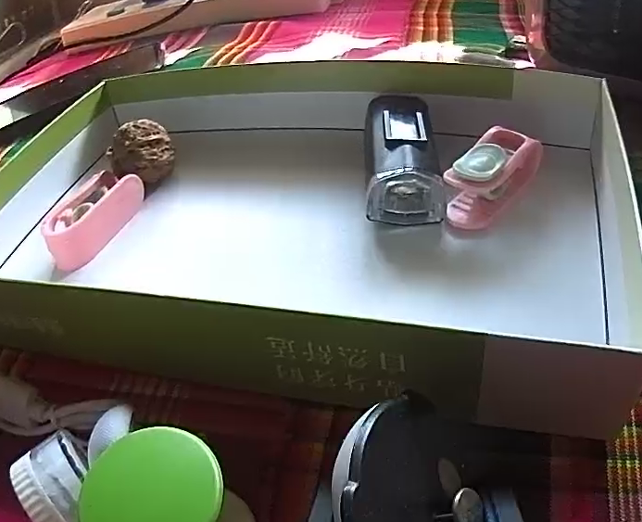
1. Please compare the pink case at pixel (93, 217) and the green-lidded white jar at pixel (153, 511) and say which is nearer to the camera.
The green-lidded white jar.
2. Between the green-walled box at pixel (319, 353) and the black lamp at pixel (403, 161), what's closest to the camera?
The green-walled box.
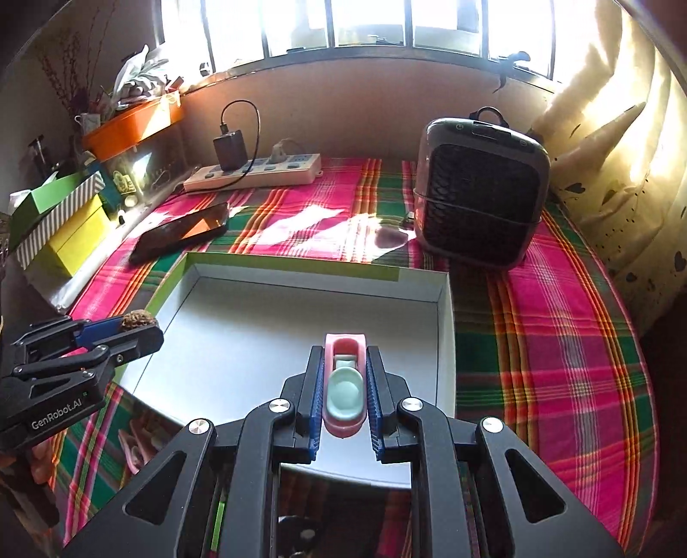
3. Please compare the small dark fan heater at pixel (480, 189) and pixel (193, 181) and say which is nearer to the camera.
The small dark fan heater at pixel (480, 189).
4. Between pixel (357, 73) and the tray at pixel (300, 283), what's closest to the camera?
The tray at pixel (300, 283).
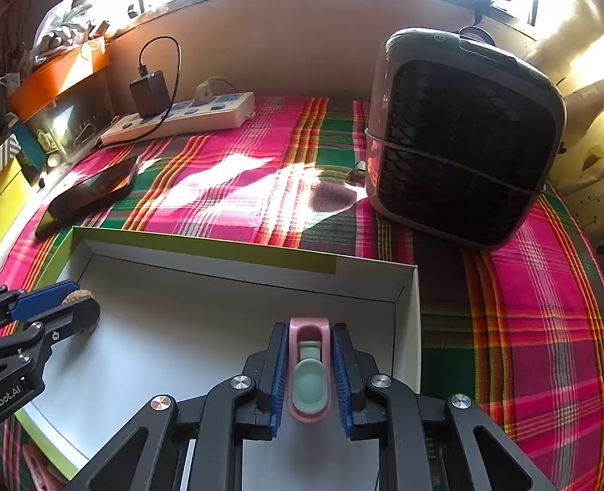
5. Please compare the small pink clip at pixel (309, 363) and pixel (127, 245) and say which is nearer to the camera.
The small pink clip at pixel (309, 363).
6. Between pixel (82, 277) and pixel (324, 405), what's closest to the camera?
Pixel (324, 405).
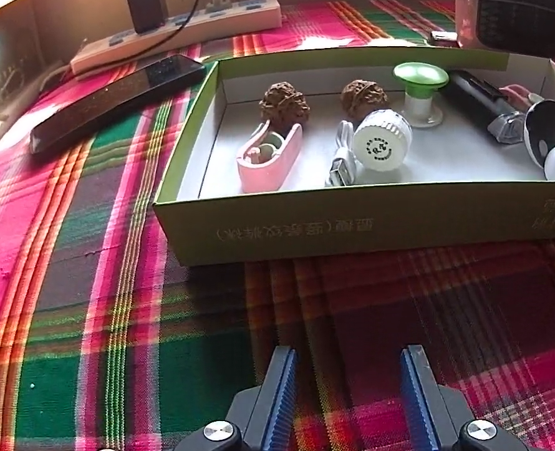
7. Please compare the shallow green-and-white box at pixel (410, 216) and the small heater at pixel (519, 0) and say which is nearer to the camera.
The shallow green-and-white box.
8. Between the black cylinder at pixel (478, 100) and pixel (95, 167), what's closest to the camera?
The black cylinder at pixel (478, 100).
